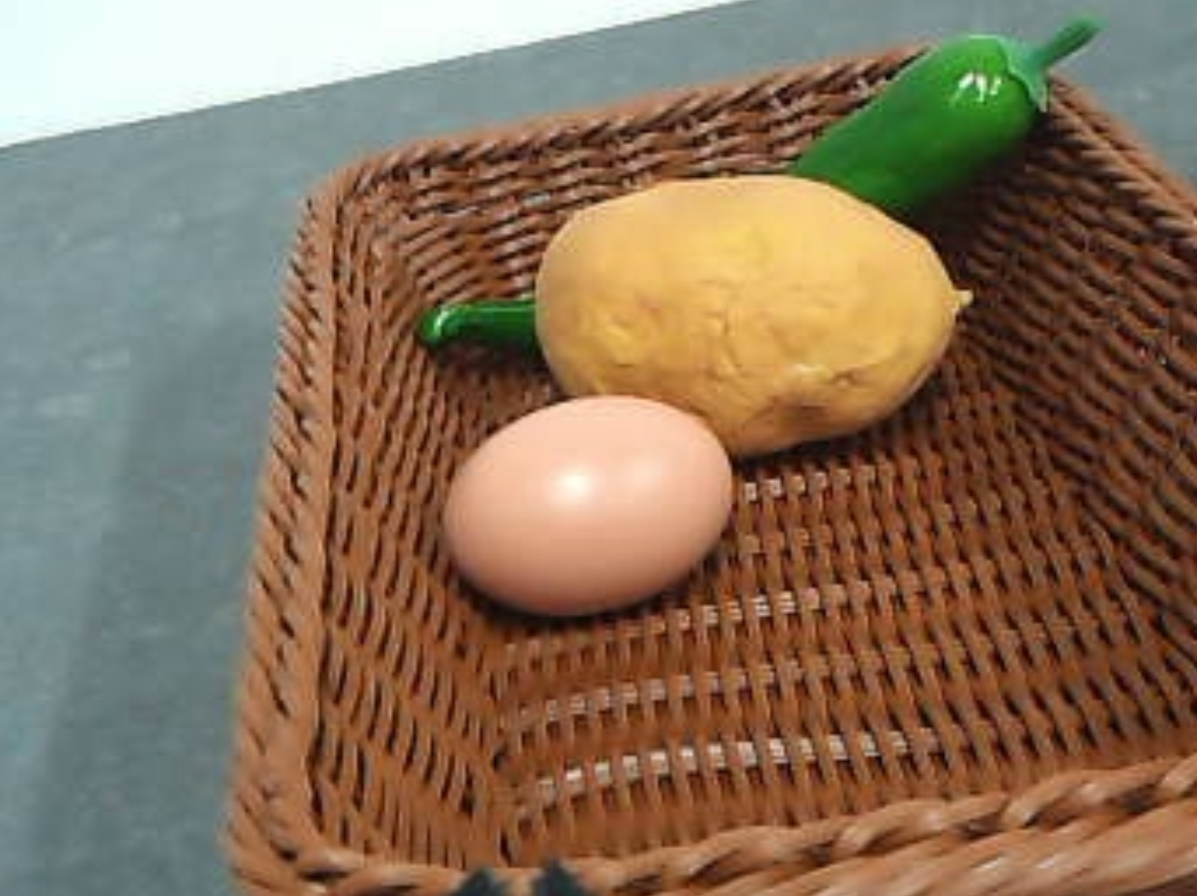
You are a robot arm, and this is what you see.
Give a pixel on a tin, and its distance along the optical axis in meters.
No tin in this image.
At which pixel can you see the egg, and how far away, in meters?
(589, 498), 0.307 m
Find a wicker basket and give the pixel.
(393, 642)
